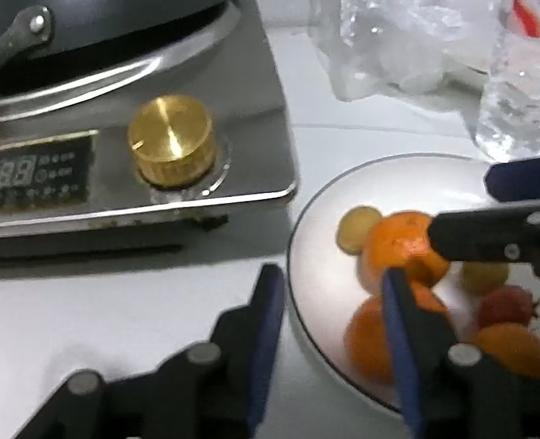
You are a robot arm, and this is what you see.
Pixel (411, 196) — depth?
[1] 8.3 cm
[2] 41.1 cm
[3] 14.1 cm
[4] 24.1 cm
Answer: 4
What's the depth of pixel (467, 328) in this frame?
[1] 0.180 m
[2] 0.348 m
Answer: 1
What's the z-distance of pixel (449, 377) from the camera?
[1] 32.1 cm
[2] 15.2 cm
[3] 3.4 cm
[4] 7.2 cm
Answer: 4
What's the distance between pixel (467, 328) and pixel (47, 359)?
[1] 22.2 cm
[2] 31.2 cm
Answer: 1
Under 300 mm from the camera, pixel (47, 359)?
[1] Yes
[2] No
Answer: 1
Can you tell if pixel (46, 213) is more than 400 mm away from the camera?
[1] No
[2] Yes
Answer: 1
